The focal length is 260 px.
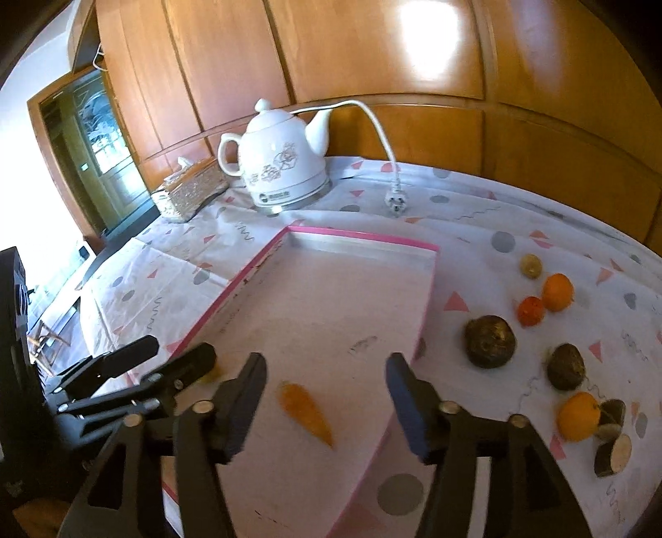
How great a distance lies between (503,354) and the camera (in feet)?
0.51

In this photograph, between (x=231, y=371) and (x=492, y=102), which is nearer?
(x=231, y=371)

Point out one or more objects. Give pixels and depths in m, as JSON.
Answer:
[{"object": "pale yellow fruit", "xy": [531, 265], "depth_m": 0.213}, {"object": "tapered orange carrot", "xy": [305, 408], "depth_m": 0.162}, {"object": "small red fruit", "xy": [531, 311], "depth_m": 0.175}]

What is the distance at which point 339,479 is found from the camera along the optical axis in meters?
0.13

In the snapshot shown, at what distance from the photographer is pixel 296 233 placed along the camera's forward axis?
312 mm

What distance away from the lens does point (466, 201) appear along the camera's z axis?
0.33m

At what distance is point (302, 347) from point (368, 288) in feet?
0.28

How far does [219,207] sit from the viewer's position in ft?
1.64

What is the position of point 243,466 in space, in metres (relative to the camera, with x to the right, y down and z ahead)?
(-0.060, 0.132, 0.148)

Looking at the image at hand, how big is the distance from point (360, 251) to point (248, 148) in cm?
25.7

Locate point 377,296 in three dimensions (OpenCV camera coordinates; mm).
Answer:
(50, 7, 240)

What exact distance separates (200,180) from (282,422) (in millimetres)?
564

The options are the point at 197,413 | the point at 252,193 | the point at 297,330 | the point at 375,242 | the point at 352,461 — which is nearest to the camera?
the point at 197,413

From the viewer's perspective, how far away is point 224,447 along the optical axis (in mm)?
60

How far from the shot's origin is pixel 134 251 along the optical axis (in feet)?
1.61

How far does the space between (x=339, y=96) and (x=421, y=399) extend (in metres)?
0.50

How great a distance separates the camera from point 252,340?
0.760 feet

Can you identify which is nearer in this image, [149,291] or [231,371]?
[231,371]
